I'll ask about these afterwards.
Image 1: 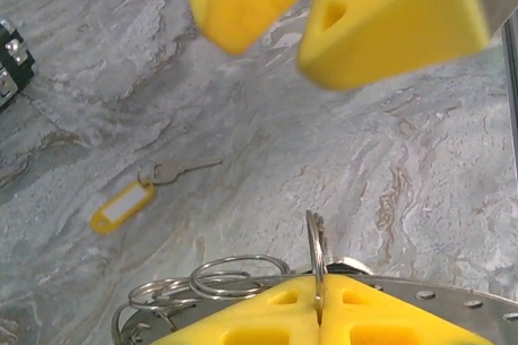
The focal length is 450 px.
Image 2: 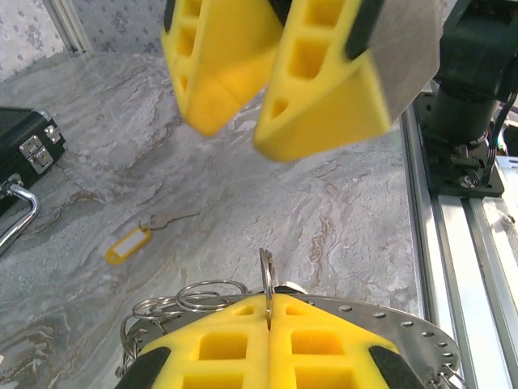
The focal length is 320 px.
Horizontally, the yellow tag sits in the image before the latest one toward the left.
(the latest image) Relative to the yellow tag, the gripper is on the right.
